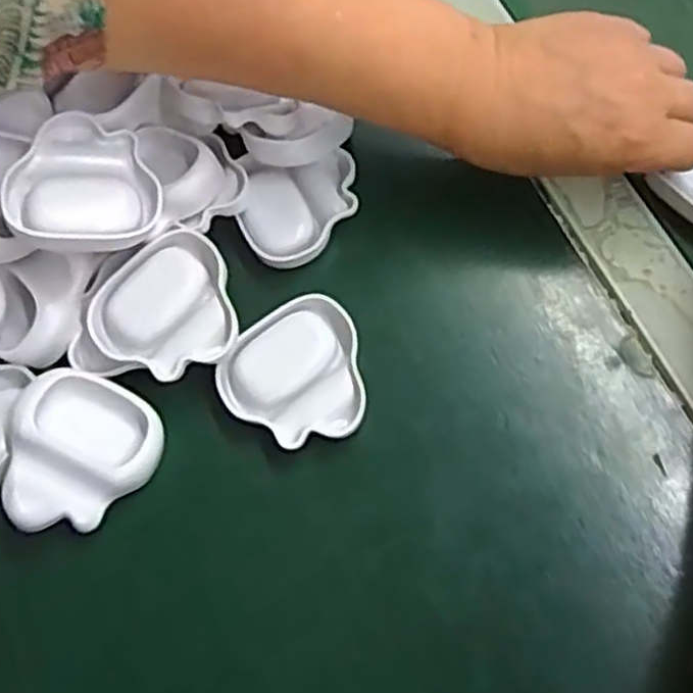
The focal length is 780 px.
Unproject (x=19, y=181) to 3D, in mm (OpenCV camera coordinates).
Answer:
(-141, -73, 336)

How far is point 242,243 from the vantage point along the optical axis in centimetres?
37.0

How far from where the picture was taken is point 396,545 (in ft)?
1.11

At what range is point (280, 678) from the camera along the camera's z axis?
33.1 cm

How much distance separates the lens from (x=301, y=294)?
36.0cm

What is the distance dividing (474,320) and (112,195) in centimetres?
17.3

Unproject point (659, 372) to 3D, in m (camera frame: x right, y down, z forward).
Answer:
(0.139, 0.010, 0.349)

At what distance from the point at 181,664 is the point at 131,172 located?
202mm

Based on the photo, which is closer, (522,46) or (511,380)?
(522,46)

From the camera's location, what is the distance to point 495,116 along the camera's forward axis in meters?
0.31

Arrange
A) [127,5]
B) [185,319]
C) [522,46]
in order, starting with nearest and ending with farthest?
1. [127,5]
2. [522,46]
3. [185,319]

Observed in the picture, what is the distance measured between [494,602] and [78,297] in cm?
22.1

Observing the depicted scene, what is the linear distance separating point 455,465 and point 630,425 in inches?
3.04

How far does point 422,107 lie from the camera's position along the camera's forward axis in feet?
1.02

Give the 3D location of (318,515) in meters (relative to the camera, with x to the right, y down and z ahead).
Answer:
(-0.011, 0.068, 0.348)

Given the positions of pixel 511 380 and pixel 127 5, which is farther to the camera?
pixel 511 380

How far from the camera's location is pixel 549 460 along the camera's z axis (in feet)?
1.12

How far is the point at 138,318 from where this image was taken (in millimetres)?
353

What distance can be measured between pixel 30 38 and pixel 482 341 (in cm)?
22.5

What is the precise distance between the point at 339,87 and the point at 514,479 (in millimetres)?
178

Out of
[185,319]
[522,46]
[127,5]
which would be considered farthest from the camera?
[185,319]

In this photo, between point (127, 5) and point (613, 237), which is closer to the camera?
point (127, 5)

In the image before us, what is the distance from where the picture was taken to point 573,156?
1.038 ft
